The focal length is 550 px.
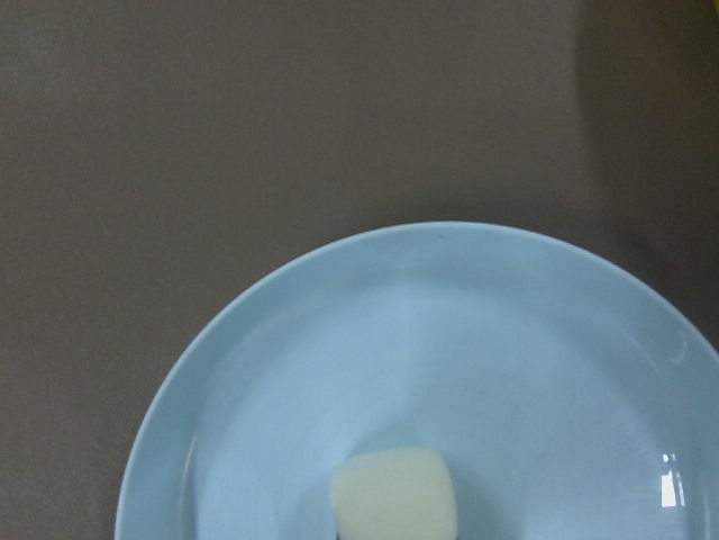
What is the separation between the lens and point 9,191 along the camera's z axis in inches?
7.54

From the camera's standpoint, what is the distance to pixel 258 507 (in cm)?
18.5

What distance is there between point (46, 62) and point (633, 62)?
0.207m

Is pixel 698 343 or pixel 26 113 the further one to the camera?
pixel 26 113

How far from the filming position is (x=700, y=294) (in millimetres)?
189

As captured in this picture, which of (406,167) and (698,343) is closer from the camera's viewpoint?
(698,343)

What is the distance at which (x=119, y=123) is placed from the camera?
0.631ft

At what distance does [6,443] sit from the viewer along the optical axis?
0.190 meters

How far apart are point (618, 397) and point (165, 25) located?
20.2 centimetres

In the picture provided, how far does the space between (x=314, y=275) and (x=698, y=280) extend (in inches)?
5.16

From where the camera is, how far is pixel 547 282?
0.582 feet

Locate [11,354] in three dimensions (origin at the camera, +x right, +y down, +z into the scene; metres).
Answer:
(-0.138, 0.030, 0.190)

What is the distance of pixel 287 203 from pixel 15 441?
126 mm

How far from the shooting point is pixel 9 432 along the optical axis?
0.190 m

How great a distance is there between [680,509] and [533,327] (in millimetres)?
78

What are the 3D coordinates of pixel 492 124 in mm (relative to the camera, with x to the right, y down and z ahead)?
(29, -51, 192)

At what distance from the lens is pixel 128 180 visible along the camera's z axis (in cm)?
19.1

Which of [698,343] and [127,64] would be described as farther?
[127,64]

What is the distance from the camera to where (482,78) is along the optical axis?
0.192 meters

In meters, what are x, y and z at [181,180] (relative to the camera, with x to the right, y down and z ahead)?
(-0.079, -0.031, 0.191)

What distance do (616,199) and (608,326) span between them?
0.148 ft
